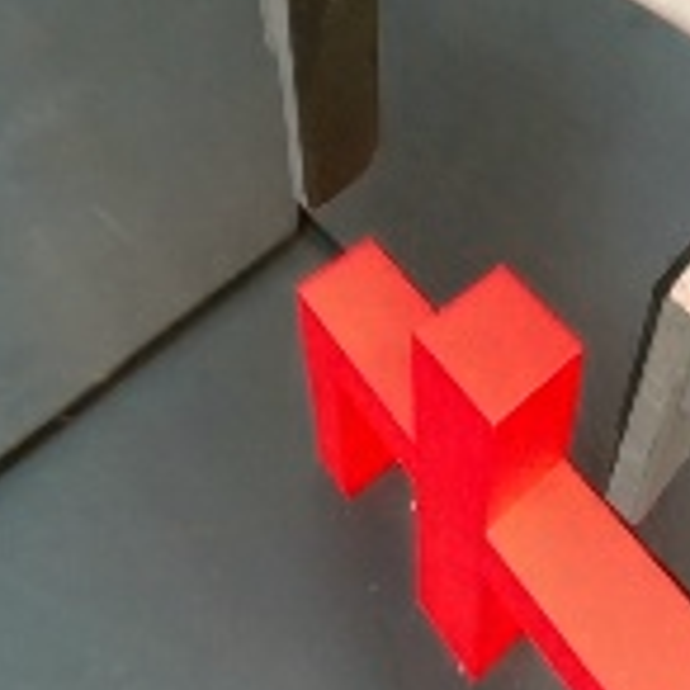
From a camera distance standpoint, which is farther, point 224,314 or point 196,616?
point 224,314

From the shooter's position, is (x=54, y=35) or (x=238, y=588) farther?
(x=54, y=35)

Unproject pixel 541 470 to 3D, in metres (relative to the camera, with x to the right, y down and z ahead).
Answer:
(0.052, 0.025, 0.192)

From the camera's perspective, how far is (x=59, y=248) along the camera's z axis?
31.3cm

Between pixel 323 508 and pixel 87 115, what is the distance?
0.155 metres

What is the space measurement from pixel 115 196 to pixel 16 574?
12.1 cm

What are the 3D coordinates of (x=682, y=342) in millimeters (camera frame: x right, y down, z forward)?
(53, 0, 112)

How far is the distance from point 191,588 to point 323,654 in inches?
2.08

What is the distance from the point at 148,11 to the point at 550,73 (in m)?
0.169

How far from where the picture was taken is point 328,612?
0.845ft

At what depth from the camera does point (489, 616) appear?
0.220 meters

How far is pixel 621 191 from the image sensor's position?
0.268 metres

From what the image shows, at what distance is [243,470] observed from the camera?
295 mm

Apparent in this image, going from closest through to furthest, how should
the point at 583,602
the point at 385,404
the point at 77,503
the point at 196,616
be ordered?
the point at 583,602 → the point at 385,404 → the point at 196,616 → the point at 77,503

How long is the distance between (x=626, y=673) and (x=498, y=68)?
0.198 m

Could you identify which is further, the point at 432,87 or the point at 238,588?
the point at 432,87

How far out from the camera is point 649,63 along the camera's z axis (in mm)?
266

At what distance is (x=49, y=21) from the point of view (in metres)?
0.315

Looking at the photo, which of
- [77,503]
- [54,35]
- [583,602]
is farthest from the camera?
[54,35]

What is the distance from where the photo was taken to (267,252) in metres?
0.353

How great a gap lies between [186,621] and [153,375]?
0.306 ft

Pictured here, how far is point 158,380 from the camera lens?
1.062 feet

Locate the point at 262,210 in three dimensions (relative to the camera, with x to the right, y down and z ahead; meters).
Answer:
(-0.037, -0.045, 0.352)
